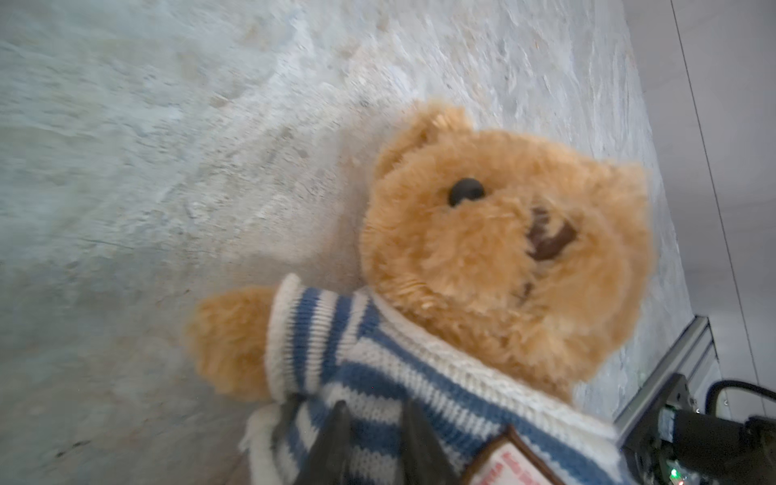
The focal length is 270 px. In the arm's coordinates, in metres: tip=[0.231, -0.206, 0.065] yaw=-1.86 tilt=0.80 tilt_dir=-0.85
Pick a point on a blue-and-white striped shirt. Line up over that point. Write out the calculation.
Blue-and-white striped shirt: at (378, 369)
Where the gripper would land: (371, 415)
Gap right in the picture: about 0.000 m
Gap up in the picture: about 0.016 m
Picture right, in the arm's axes = (cos(yaw), sin(yaw)) = (cos(-1.86), sin(-1.86)) = (-0.285, -0.958)
Picture up, in the arm's axes = (-sin(yaw), cos(yaw)) = (0.958, -0.285)
Move = gap right * picture right + gap up * picture up = 0.000 * (-0.285, -0.958) + 0.016 * (0.958, -0.285) = (0.015, -0.005) m
New position = tip + move = (0.231, -0.206) + (0.015, -0.005) = (0.246, -0.211) m
Distance to move = sqrt(0.015^2 + (-0.005)^2) = 0.016 m
Lined up already (within 0.02 m)? 0.016 < 0.02, so yes
